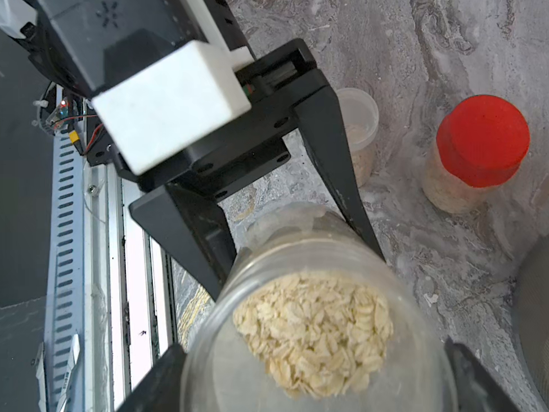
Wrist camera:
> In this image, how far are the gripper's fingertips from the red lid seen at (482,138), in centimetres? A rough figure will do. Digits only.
26
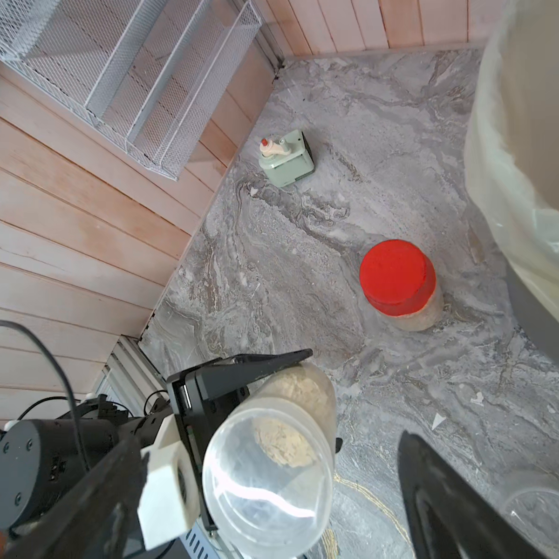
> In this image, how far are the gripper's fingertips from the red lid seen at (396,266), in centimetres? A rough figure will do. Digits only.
25
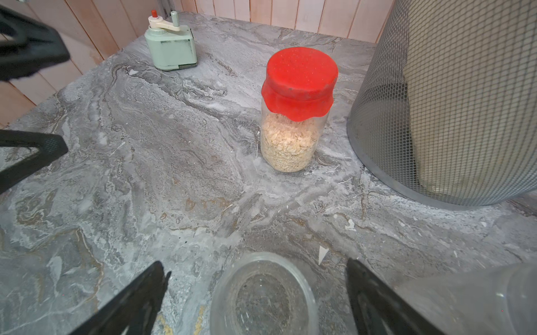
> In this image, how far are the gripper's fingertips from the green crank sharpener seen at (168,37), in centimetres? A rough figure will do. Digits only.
41
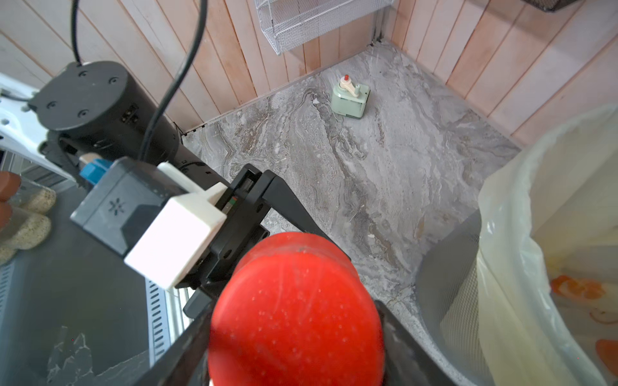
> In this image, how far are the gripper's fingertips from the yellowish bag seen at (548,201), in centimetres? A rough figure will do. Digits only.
29
